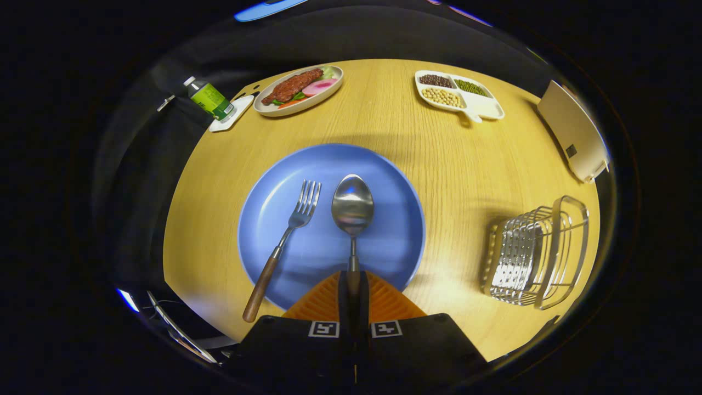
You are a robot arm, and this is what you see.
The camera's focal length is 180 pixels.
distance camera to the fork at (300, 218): 194 millimetres
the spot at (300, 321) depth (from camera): 64 millimetres
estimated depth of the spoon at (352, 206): 173 millimetres
